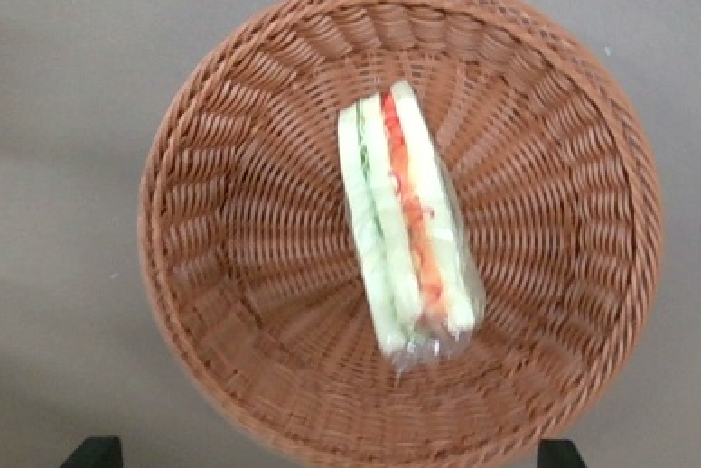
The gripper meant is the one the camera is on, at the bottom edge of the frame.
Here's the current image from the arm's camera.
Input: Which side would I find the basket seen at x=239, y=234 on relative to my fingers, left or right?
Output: left
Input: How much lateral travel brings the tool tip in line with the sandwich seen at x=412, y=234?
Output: right by 0.025 m
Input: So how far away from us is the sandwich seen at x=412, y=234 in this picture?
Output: 0.342 m
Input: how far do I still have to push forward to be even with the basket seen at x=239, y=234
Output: 0.281 m
